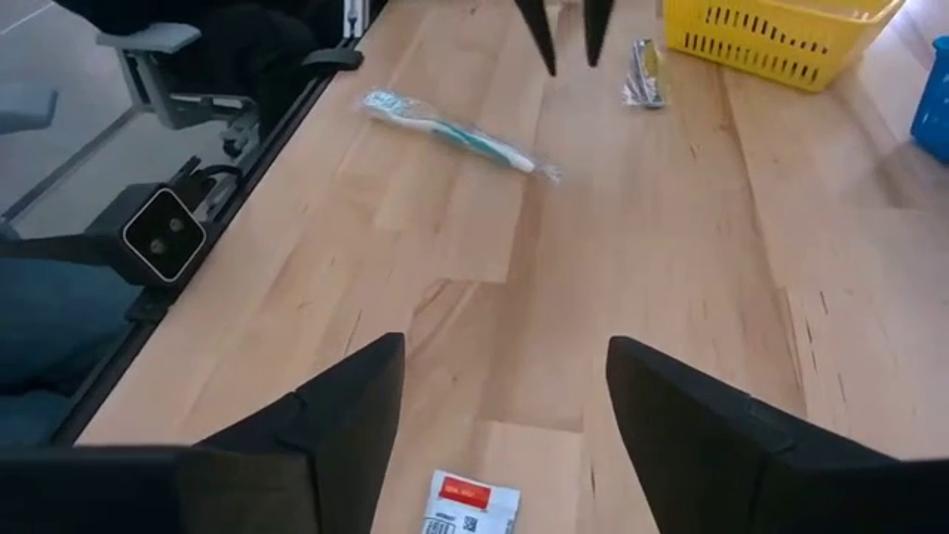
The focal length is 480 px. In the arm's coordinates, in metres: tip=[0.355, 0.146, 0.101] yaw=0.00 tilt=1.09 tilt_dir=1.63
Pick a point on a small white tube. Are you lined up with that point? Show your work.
Small white tube: pixel (472, 506)
Where the gripper would land if lowered straight down: (531, 502)
Gap right in the picture ≈ -0.023 m
Gap up in the picture ≈ -0.002 m
Picture right, in the arm's axes = (cos(yaw), sin(yaw)) = (cos(0.00), sin(0.00)) = (1.000, 0.000)
Picture up, in the arm's axes = (-sin(yaw), cos(yaw)) = (0.000, 1.000)
Move = gap right × picture right + gap up × picture up = -0.023 × (1.000, 0.000) + (-0.002) × (0.000, 1.000) = (-0.023, -0.002) m
Goal = tip + move = (0.355, 0.146) + (-0.023, -0.002) = (0.332, 0.144) m
Length of the move = √((-0.023)² + (-0.002)²) = 0.023 m
Lined up (within 0.02 m)? 0.023 ≥ 0.02, so no
